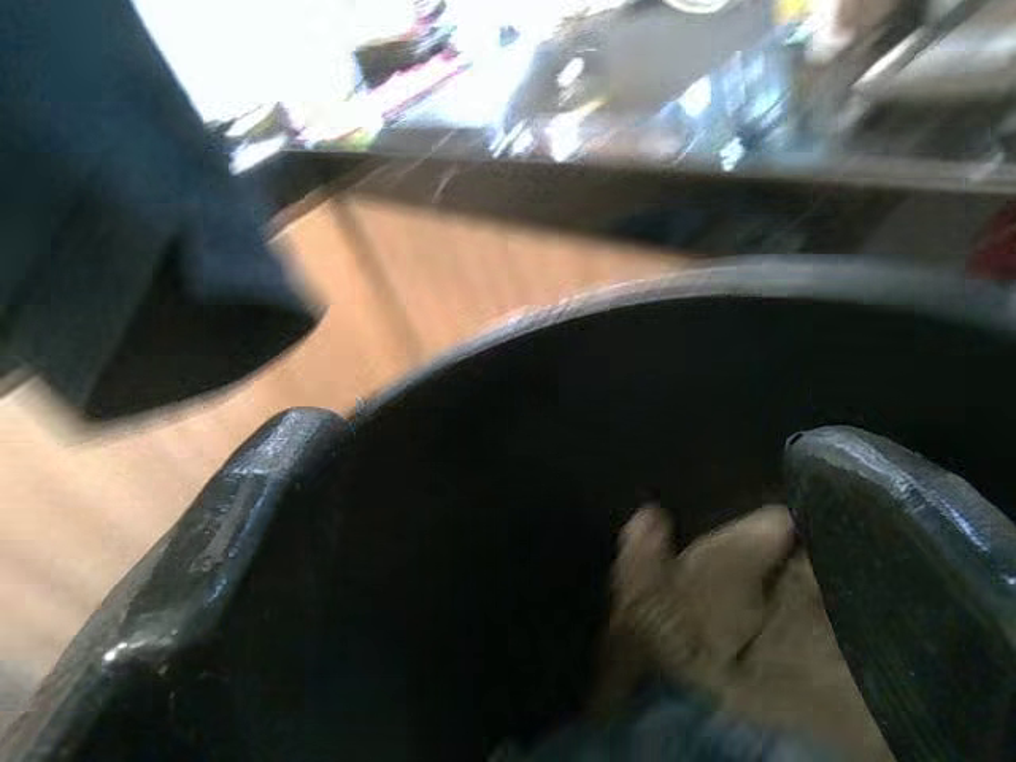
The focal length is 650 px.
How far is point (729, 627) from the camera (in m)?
0.30
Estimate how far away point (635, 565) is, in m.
0.33
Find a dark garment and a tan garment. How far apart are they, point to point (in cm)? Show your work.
Dark garment: at (146, 294), depth ~ 15.5 cm
Tan garment: at (724, 618), depth ~ 30.0 cm
Difference across the image ~ 22.9 cm
Depth difference = 30.0 - 15.5 = 14.5 cm
Distance = sqrt(difference across the image**2 + depth difference**2) = sqrt(22.9**2 + 14.5**2) = 27.1 cm
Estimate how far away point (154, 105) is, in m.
0.17
